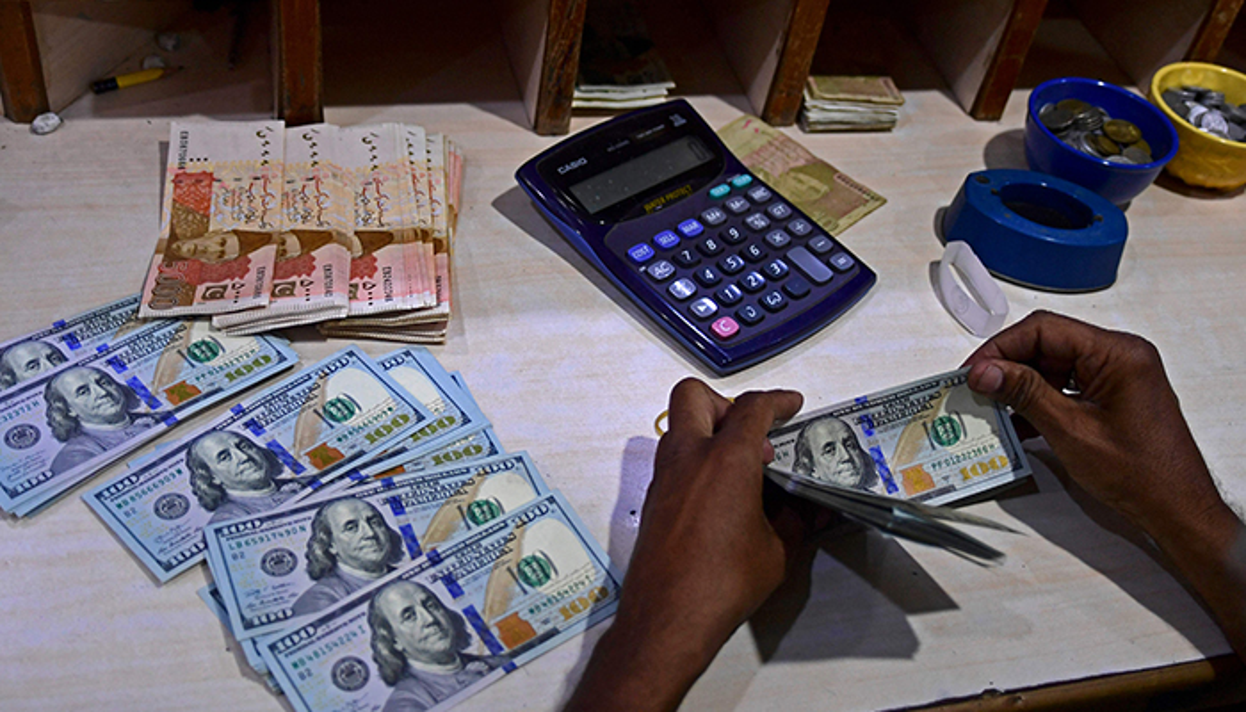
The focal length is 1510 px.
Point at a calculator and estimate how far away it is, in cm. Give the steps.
Location: (693, 235)
Edge pixels: (554, 146), (828, 321)
Apparent size = sqrt((828 - 554)^2 + (321 - 146)^2) = 325 px
Actual size ≈ 18.6 cm
Depth = focal length * actual size / apparent size = 1510 * 18.6 / 325 = 86.4 cm
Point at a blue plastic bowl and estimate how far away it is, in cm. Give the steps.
Location: (1088, 164)
Edge pixels: (1026, 118), (1170, 159)
Apparent size = sqrt((1170 - 1026)^2 + (159 - 118)^2) = 150 px
Actual size ≈ 9.3 cm
Depth = focal length * actual size / apparent size = 1510 * 9.3 / 150 = 93.6 cm
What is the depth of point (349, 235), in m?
0.83
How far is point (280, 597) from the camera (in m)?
0.70
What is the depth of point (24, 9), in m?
0.84
